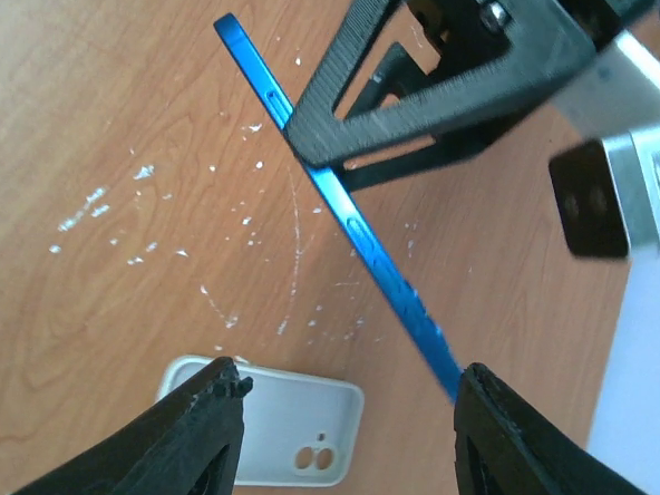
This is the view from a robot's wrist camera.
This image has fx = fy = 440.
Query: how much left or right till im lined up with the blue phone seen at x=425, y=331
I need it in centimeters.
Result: 2.1 to the right
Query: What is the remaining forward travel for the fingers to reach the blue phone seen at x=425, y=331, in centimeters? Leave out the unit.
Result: 2.9
